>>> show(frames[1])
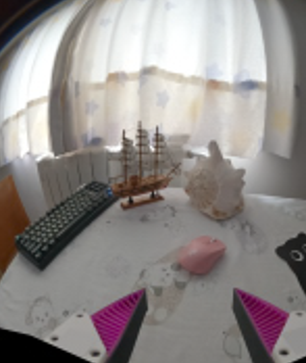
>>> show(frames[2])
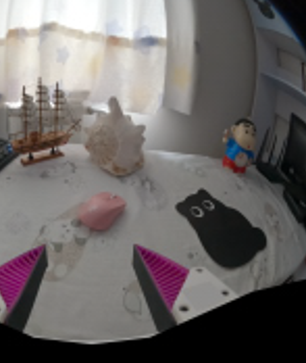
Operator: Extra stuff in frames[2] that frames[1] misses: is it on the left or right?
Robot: right
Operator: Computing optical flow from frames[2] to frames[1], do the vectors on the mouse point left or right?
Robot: right
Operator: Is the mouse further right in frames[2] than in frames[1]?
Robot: no
